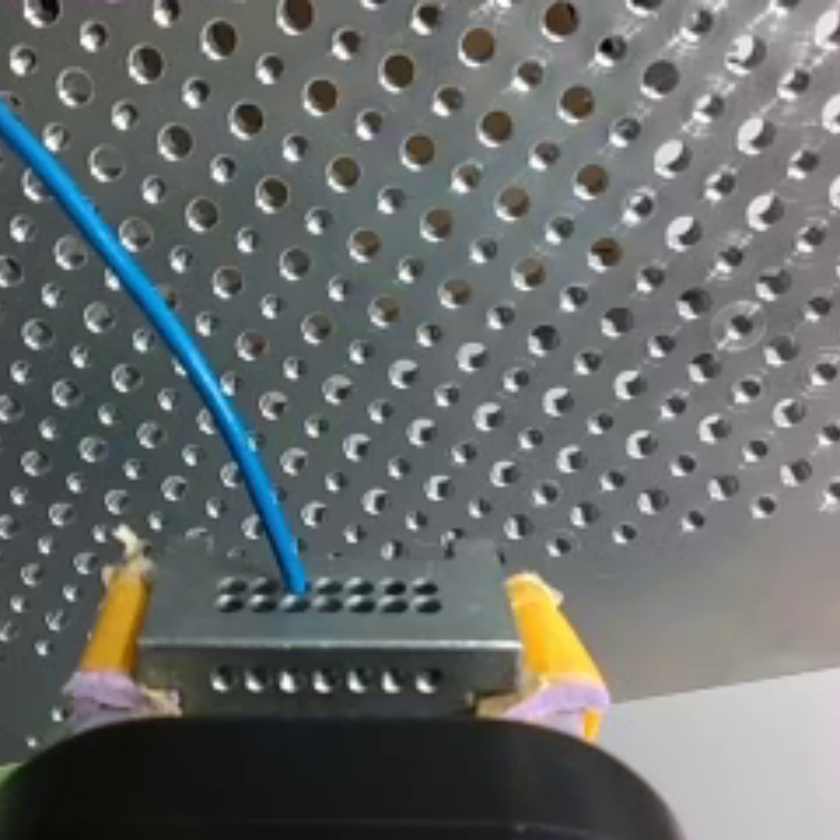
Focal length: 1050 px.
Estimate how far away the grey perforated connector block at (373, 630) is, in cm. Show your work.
Actual size ≈ 4.0 cm
Edge pixels: (145, 630), (516, 630)
Size in the image = 516 - 145 = 371 px
Distance = focal length · actual size / size in the image = 1050 · 4.0 / 371 = 11.3 cm
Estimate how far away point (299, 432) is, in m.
0.316
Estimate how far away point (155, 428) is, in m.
0.326
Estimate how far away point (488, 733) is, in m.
0.088
